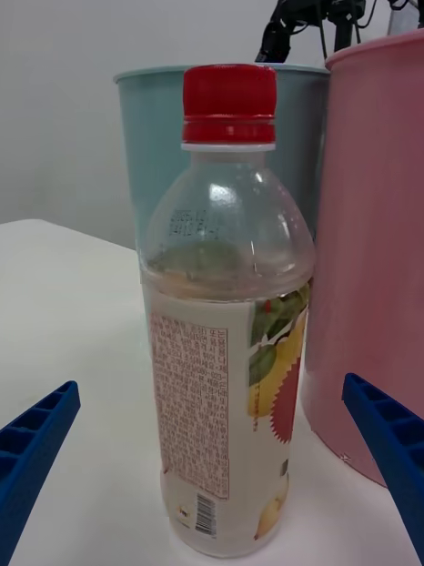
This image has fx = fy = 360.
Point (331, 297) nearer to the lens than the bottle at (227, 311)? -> nope
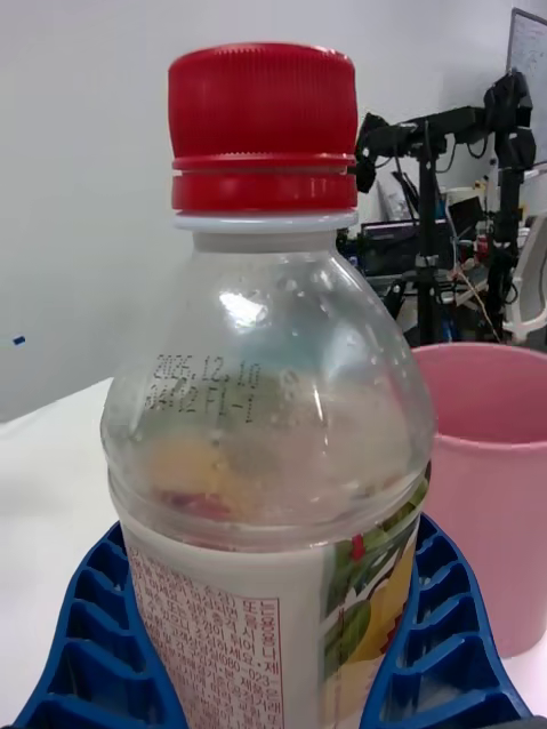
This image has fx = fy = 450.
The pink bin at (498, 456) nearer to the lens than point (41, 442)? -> yep
